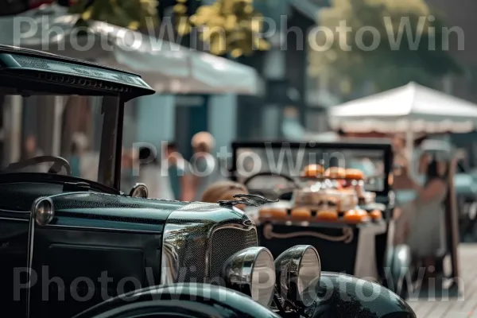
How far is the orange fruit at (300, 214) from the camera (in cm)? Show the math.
Edges: (290, 214), (311, 214)
Real span ≈ 17.3 cm
Apparent span = 311 - 290 = 21 px
Focal length ≈ 920 px
Distance from the camera = focal length * real span / apparent span = 920 * 17.3 / 21 = 757.9 cm
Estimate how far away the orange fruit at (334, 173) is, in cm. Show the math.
Edges: (324, 171), (345, 173)
Real span ≈ 19.5 cm
Apparent span = sqrt((345 - 324)^2 + (173 - 171)^2) = 21 px
Distance from the camera = focal length * real span / apparent span = 920 * 19.5 / 21 = 854.3 cm
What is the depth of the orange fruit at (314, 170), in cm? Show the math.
Edges: (302, 170), (324, 171)
Real span ≈ 19.9 cm
Apparent span = sqrt((324 - 302)^2 + (171 - 170)^2) = 22 px
Distance from the camera = focal length * real span / apparent span = 920 * 19.9 / 22 = 832.2 cm
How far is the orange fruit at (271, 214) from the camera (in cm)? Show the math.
Edges: (258, 213), (287, 213)
Real span ≈ 24.6 cm
Apparent span = 287 - 258 = 29 px
Distance from the camera = focal length * real span / apparent span = 920 * 24.6 / 29 = 780.4 cm
